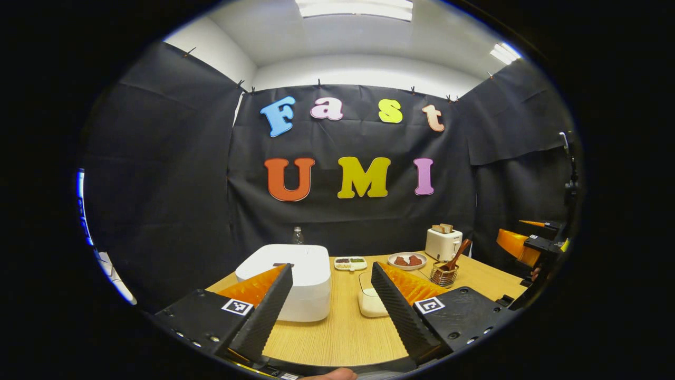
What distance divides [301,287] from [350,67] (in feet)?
5.775

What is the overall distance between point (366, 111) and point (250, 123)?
0.863 meters

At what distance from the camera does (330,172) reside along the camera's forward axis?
106.9 centimetres

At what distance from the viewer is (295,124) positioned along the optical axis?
1.060 meters

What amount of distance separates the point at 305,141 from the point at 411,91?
1064 millimetres

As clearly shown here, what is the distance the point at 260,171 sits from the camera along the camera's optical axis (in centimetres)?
102.8

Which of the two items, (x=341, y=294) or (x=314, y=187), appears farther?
(x=314, y=187)

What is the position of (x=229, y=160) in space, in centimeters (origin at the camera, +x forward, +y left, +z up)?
(98.2, 74.9, 25.2)

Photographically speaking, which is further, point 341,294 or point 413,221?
point 413,221

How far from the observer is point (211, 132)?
789 mm

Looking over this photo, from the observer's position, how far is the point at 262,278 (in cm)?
10.6

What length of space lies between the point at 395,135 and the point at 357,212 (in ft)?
2.219

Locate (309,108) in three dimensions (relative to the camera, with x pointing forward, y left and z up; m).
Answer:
(1.071, 0.195, 0.692)

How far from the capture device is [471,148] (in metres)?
1.034

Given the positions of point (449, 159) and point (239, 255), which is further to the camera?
point (449, 159)

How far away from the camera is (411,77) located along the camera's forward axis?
115.3 centimetres

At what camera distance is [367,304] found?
0.353 m

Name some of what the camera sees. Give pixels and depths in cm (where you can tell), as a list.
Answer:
- small dark button (279,264)
- white toaster (443,243): 66.8 cm
- small sectioned tray (349,261): 78.8 cm
- bottle (298,235): 73.8 cm
- wooden table (343,332)
- wire chopstick holder (443,274)
